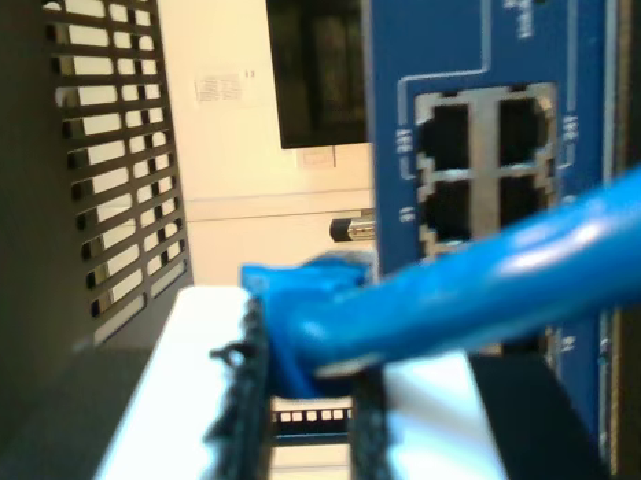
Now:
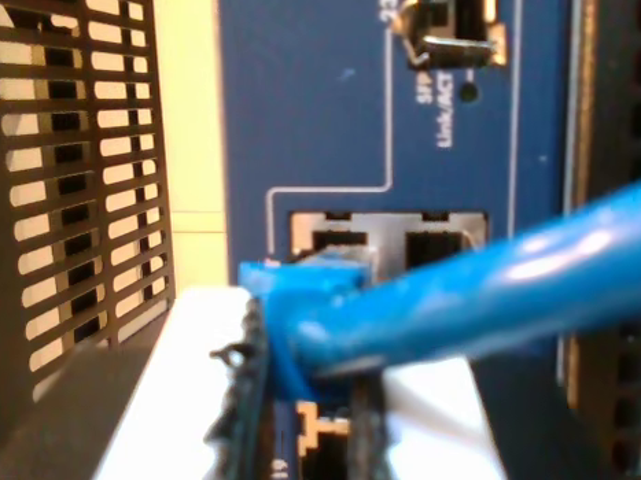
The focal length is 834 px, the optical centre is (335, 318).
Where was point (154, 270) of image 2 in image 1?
[169, 236]
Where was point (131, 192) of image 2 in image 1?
[143, 163]
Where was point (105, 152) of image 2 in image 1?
[126, 124]
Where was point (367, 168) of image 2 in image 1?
[470, 56]
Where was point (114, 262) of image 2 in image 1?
[143, 225]
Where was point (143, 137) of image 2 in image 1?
[151, 110]
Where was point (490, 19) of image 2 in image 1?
out of view
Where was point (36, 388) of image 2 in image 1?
[93, 335]
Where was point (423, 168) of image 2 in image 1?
[510, 53]
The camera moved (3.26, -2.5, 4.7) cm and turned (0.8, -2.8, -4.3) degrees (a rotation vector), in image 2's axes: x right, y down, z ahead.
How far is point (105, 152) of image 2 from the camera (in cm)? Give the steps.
Same point in image 1: (126, 124)
Lens distortion: small
Without the rotation = (126, 124) rotated by (-0.8, 2.8, 4.3) degrees = (184, 125)
Disparity in x = 184 - 105 = 79 px
Pixels from centre = 184 - 335 = -151 px
Depth = (focal length * move right - pixels from centre * move ahead) / disparity = (834 * 3.26 - (-151) * 4.7) / 79 = (2718.84 - (-709.7)) / 79 = 3428.54 / 79 = 43.4 cm
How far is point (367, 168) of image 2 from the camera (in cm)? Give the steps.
Same point in image 1: (470, 56)
Lens distortion: small
Without the rotation = (470, 56) rotated by (-0.8, 2.8, 4.3) degrees = (531, 79)
Disparity in x = 531 - 367 = 164 px
Pixels from centre = 531 - 335 = 196 px
Depth = (focal length * move right - pixels from centre * move ahead) / disparity = (834 * 3.26 - 196 * 4.7) / 164 = (2718.84 - 921.2) / 164 = 1797.64 / 164 = 11.0 cm
